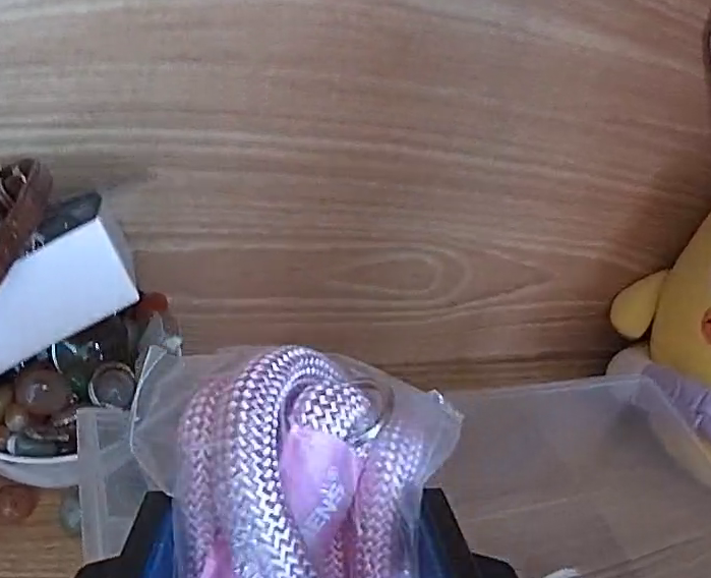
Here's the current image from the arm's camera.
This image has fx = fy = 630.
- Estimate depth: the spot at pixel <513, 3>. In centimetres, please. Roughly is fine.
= 27
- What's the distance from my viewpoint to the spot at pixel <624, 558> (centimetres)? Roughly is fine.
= 27
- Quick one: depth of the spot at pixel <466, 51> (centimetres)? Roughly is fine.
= 27
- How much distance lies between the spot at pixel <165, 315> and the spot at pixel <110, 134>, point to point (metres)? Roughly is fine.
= 0.08
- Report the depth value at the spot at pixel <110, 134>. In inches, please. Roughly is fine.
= 10
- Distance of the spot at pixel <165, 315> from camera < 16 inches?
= Yes
